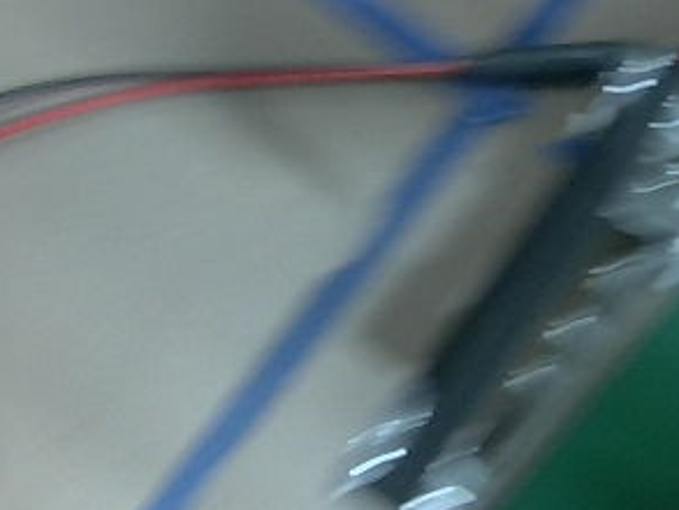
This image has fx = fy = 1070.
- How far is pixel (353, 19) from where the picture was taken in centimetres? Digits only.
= 28.0
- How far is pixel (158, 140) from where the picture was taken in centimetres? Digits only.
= 28.9
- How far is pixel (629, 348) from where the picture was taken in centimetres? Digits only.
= 22.9
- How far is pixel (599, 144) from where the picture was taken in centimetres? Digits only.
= 24.6
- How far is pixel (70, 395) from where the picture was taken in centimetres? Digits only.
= 30.5
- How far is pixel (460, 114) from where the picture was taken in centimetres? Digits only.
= 28.4
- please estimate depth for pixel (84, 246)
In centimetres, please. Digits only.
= 29.6
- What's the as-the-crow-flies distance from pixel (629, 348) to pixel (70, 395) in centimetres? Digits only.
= 15.6
